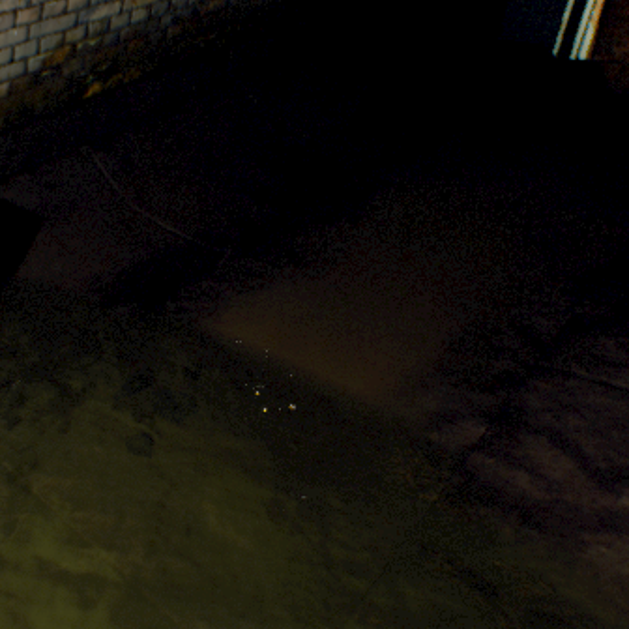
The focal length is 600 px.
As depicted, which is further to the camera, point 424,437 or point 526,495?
point 424,437

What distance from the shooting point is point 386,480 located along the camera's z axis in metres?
2.01

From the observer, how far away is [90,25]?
12.2 feet

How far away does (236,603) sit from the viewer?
5.52 ft

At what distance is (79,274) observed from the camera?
2995mm

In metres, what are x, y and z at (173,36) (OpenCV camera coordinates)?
(-1.02, -1.96, 4.23)

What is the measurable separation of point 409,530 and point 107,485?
1.04 meters

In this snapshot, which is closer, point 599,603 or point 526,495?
point 599,603

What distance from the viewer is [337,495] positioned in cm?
197

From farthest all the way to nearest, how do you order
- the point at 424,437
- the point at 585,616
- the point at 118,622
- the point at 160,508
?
the point at 424,437
the point at 160,508
the point at 118,622
the point at 585,616

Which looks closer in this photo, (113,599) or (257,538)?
(113,599)

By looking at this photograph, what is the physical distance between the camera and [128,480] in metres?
2.07

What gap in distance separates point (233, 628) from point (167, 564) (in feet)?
0.98

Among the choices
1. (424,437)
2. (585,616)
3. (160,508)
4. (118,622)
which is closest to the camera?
(585,616)

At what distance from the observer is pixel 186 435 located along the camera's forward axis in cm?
223

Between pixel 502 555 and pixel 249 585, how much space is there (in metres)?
0.71

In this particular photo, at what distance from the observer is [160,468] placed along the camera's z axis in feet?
6.90

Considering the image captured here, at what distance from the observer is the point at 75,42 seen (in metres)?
3.66

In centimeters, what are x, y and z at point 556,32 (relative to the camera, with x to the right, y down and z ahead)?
(379, -446, 1013)

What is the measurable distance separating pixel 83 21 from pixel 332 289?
2.38m

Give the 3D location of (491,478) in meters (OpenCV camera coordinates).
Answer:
(0.52, 0.50, 1.85)

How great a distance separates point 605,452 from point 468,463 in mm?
402

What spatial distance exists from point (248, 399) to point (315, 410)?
28 cm
